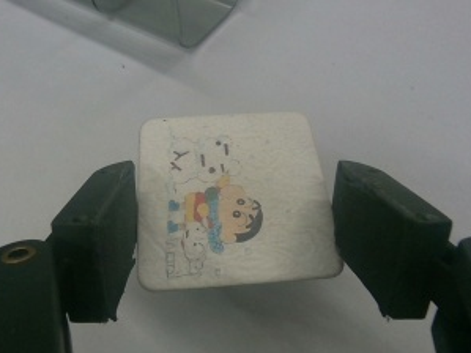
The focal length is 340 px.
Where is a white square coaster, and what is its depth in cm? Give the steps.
Position in the image: (237, 224)
Opposite edges: (139, 205), (326, 194)
Apparent span = √((326 − 139)² + (205 − 194)²) = 187 px
Physical span ≈ 5.0 cm
Distance = focal length × physical span ÷ apparent span = 340 × 5.0 ÷ 187 = 9.1 cm
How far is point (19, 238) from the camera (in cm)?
13.6
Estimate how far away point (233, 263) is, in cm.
8.6
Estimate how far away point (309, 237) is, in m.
0.088
